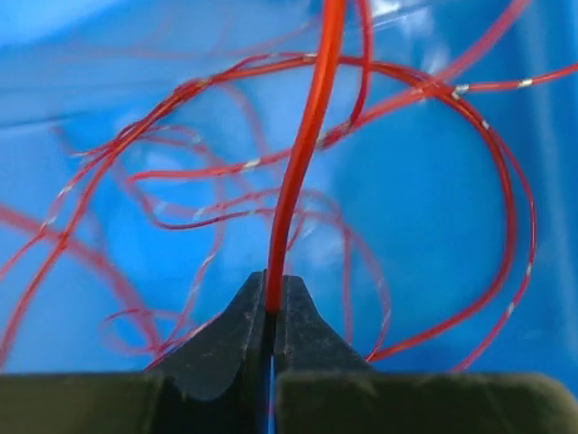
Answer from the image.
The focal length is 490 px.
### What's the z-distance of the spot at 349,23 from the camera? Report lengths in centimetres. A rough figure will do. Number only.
17

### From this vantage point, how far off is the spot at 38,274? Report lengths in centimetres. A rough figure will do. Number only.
23

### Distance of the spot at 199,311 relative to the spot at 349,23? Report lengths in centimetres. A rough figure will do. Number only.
14

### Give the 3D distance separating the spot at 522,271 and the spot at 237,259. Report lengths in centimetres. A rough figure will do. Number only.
11

